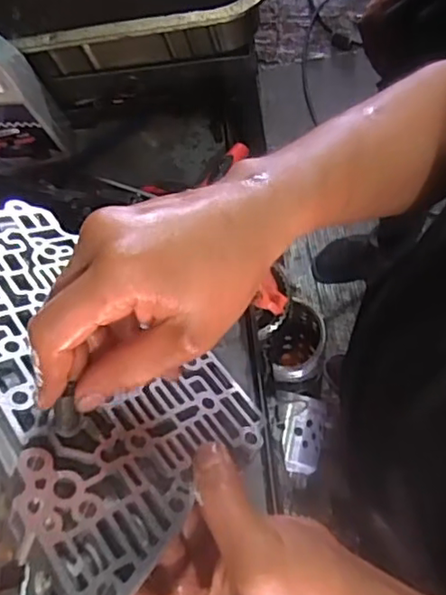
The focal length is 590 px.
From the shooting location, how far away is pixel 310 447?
4.163 ft

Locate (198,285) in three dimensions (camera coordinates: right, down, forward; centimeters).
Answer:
(-1.1, -0.8, 27.3)

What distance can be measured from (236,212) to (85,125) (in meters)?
0.539

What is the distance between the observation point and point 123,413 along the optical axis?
32.9 cm

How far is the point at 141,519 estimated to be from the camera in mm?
294

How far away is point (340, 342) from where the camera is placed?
1429 mm

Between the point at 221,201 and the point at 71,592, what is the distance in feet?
0.568

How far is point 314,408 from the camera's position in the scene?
4.236 ft

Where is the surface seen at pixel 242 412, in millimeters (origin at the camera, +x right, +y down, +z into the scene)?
(12, 62, 363)

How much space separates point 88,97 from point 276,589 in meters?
0.608

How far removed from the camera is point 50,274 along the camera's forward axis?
0.384 metres

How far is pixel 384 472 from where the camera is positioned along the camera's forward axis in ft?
1.409

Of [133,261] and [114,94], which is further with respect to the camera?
[114,94]

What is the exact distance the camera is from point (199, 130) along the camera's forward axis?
71.7cm

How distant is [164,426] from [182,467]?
0.024 metres

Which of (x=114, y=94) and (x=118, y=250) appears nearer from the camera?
(x=118, y=250)

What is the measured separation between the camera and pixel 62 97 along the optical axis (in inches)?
28.35

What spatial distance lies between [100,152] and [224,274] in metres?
0.530

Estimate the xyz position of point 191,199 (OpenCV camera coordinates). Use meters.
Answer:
(-0.015, -0.051, 0.293)
